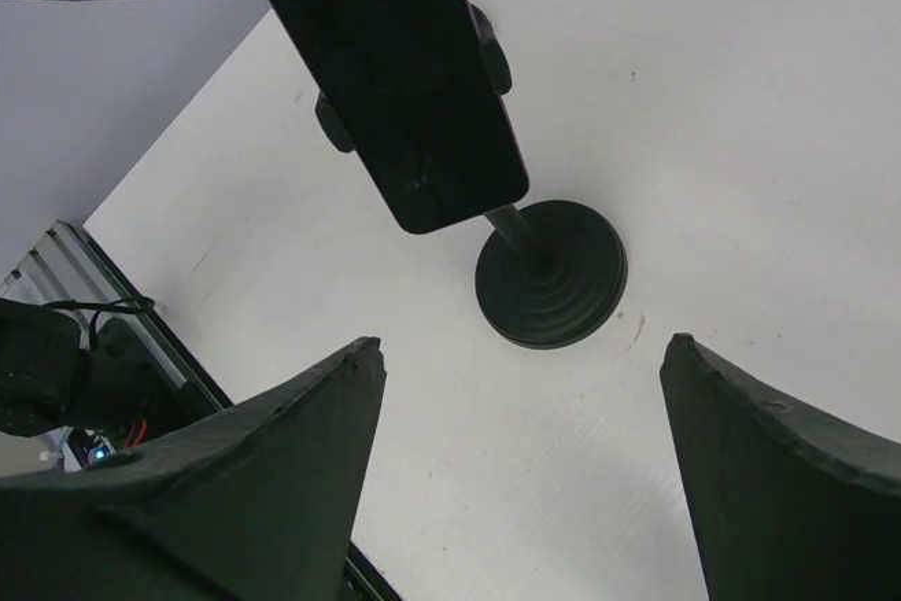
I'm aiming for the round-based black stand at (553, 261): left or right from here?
Right
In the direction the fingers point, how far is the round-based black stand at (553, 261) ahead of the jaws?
0.191 m
